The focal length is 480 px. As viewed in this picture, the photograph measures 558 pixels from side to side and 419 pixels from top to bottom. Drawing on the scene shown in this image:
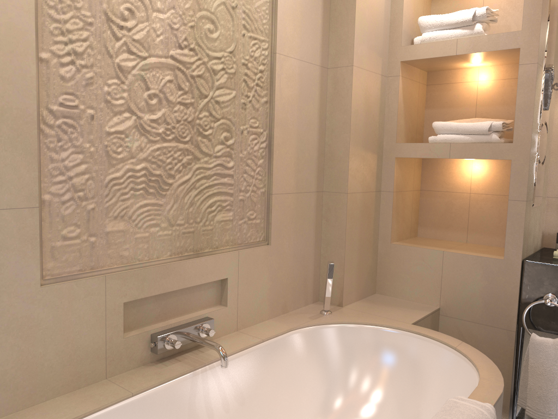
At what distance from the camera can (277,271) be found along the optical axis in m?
2.33

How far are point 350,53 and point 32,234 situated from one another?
1708 millimetres

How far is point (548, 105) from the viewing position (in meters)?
2.42

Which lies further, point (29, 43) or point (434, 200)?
point (434, 200)

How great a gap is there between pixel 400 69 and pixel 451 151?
544mm

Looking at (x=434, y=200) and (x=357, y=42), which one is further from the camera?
(x=434, y=200)

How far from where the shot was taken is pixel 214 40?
1924mm

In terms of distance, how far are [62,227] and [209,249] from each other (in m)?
0.64

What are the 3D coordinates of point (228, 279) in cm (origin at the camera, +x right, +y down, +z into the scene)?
(-22, 30, 207)

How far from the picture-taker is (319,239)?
2586 millimetres

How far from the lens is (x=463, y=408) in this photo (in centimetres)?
144

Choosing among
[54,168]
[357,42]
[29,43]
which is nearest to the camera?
[29,43]

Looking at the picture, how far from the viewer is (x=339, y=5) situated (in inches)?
96.4

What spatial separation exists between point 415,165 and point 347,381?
4.47 feet

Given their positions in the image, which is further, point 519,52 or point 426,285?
point 426,285

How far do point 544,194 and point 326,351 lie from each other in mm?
1470

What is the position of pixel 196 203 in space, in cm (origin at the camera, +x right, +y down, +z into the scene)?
(-33, -3, 193)

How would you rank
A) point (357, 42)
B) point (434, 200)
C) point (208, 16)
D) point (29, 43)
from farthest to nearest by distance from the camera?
point (434, 200), point (357, 42), point (208, 16), point (29, 43)

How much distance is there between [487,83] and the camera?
273 centimetres

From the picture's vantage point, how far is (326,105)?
2.53m

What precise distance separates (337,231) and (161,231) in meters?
1.04

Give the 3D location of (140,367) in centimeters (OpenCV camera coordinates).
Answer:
(-50, 57, 175)

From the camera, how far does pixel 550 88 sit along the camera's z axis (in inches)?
94.5
